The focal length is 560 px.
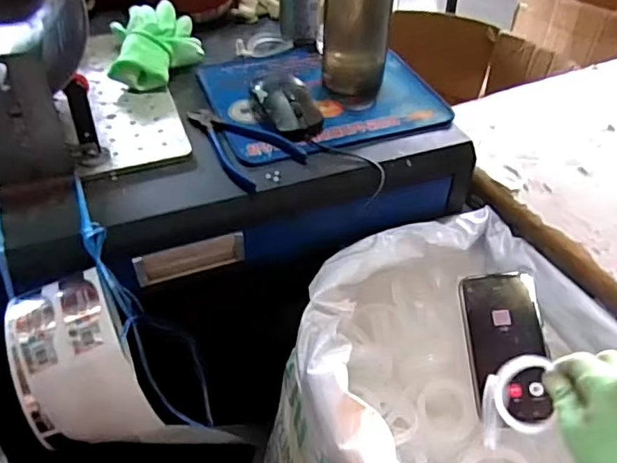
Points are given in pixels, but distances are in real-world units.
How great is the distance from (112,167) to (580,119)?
0.635 m

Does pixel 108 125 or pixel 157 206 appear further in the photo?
pixel 108 125

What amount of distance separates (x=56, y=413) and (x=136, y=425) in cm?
6.3

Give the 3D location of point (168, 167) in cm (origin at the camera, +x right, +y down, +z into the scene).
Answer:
(-14.5, -6.7, 57.6)

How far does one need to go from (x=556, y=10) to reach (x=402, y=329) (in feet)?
4.219

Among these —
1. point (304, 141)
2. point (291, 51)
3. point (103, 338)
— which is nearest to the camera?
point (103, 338)

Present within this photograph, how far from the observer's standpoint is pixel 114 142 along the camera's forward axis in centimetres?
59.2

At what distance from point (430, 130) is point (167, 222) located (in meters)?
0.312

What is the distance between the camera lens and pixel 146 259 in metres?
0.544

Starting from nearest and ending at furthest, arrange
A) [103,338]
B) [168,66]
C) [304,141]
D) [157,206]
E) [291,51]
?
[103,338] < [157,206] < [304,141] < [168,66] < [291,51]

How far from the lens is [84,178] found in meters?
0.547

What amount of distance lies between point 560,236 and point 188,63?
495 mm

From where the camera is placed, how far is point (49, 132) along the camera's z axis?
51.9cm

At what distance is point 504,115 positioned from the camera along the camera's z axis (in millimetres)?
789

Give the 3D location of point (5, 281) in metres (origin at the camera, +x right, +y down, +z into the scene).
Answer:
(-0.267, 0.044, 0.488)

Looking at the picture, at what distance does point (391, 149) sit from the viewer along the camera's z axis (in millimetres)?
604

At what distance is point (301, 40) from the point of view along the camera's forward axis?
76.7 centimetres

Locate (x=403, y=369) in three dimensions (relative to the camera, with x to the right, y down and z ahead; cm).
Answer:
(9.9, 14.4, 58.1)

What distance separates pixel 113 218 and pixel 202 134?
0.146 metres

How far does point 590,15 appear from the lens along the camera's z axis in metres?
1.403

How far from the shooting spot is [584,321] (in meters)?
0.580

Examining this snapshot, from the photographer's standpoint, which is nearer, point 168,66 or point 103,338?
point 103,338

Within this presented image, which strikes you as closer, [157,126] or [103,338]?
[103,338]
